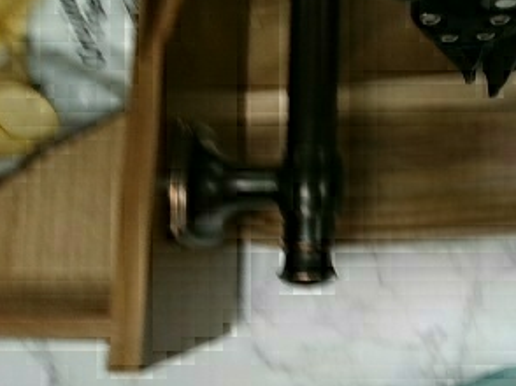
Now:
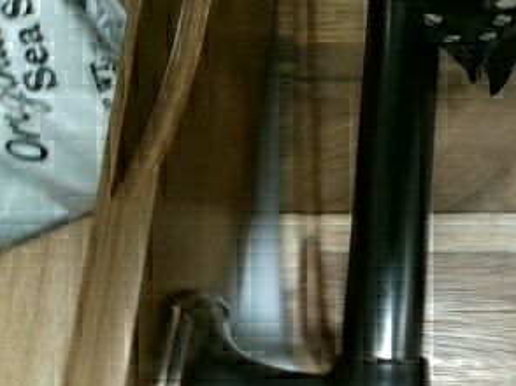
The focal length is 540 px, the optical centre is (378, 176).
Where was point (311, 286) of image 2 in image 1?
hidden
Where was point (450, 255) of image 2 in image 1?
hidden
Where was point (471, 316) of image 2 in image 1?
hidden
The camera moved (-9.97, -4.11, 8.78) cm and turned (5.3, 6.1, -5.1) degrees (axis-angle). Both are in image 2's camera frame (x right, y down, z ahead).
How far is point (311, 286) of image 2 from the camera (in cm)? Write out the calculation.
In image 1: hidden, so can't triangulate
Estimated depth ≈ 20.4 cm
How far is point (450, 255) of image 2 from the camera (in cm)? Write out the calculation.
In image 1: hidden, so can't triangulate
Estimated depth ≈ 21.0 cm
